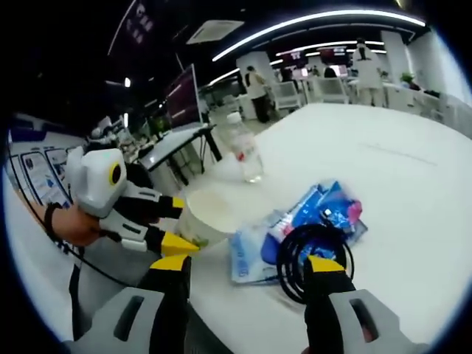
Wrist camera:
Input: the bottle how wide
(Unit: centimetres)
Output: 5.5 centimeters wide.
